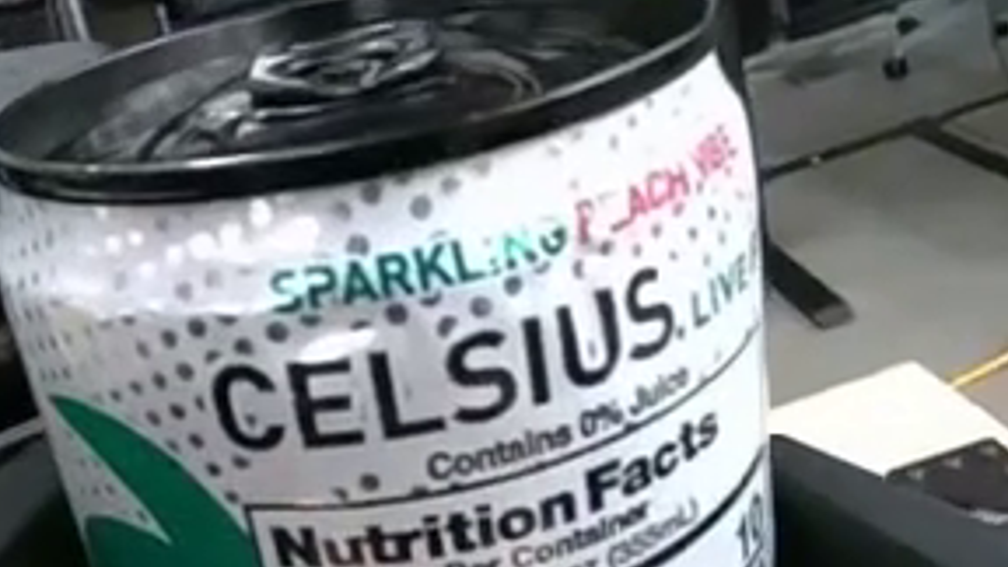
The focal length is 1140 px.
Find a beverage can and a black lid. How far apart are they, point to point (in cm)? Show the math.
Beverage can: pixel (379, 257), depth ~ 6.4 cm
Black lid: pixel (358, 85), depth ~ 8.0 cm
Gap in the image plane ~ 1.2 cm
Depth gap = 8.0 - 6.4 = 1.6 cm
Total distance = sqrt(gap in the image plane**2 + depth gap**2) = sqrt(1.2**2 + 1.6**2) = 2.0 cm
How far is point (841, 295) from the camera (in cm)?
233.4
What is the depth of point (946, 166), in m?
2.75
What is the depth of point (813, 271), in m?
2.47
